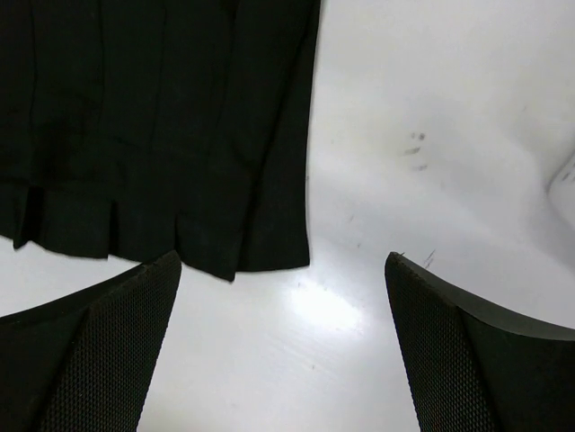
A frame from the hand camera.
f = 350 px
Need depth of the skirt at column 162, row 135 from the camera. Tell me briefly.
The skirt at column 162, row 135 sits about 248 millimeters away.
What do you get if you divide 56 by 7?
Dividing 56 by 7 gives 8.
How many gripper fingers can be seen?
There are two gripper fingers in view.
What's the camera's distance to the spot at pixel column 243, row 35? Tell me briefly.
Around 227 millimeters.
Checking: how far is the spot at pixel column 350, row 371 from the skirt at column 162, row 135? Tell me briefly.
~252 millimeters
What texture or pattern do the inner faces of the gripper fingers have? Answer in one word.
Ribbed
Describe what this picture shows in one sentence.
A piece of black pleated fabric lies on a white surface with a few dark scuff marks, with two dark gripper fingers at the bottom of the view.
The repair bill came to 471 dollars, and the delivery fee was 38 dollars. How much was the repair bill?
471 dollars
